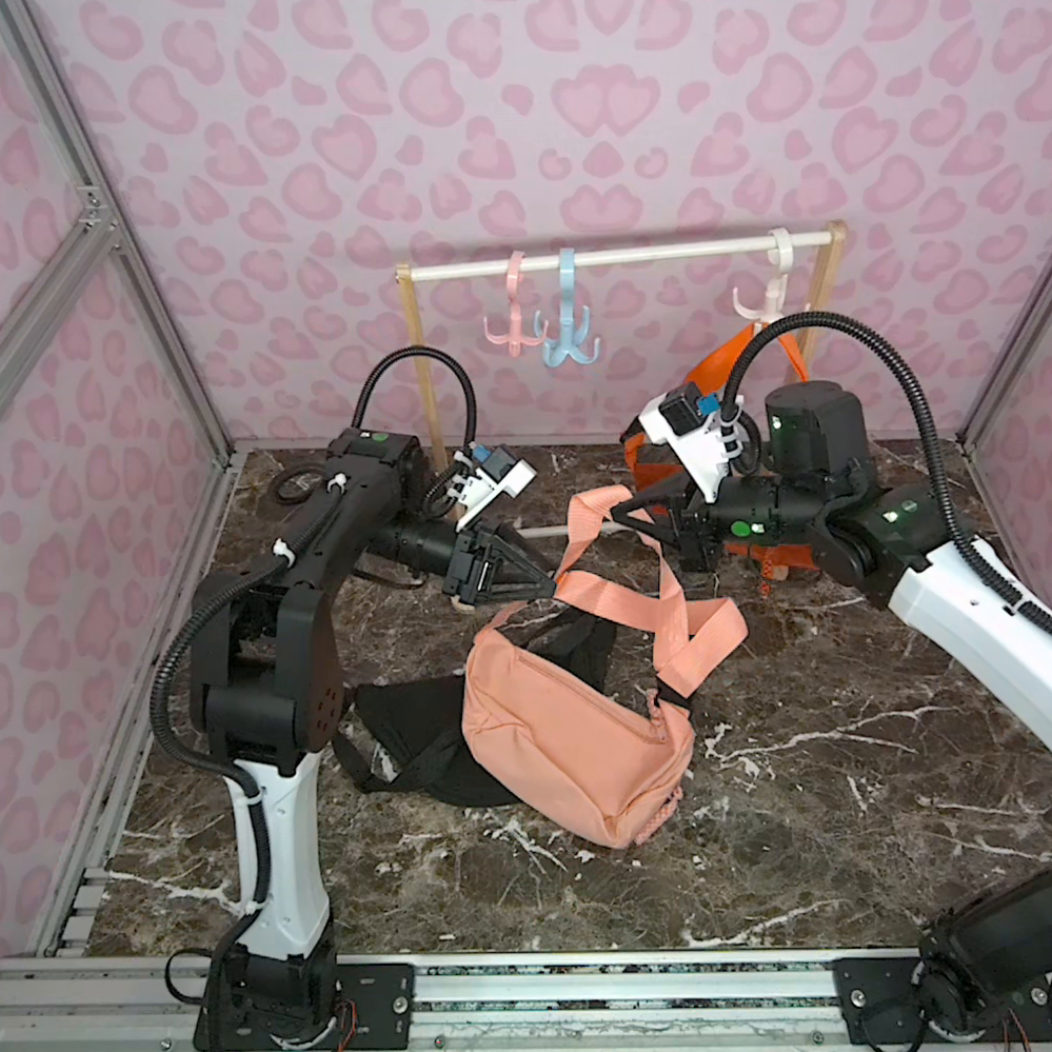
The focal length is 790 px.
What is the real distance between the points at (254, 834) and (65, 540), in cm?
51.0
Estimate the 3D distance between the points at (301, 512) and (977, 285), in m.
0.941
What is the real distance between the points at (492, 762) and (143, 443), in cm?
65.1
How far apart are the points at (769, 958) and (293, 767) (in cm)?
52.5
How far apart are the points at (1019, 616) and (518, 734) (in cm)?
51.8
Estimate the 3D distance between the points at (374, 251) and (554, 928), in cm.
82.3
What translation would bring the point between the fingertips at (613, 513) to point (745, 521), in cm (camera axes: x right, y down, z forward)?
10.0, 0.6, -8.5
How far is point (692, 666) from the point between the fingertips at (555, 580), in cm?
16.0
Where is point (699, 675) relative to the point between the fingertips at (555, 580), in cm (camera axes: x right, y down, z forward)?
14.3, 9.4, 0.0
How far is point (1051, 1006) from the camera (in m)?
0.743
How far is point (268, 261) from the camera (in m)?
1.034
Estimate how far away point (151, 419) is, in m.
1.092
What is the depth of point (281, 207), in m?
0.980
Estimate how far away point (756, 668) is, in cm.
98.4
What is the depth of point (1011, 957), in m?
0.593
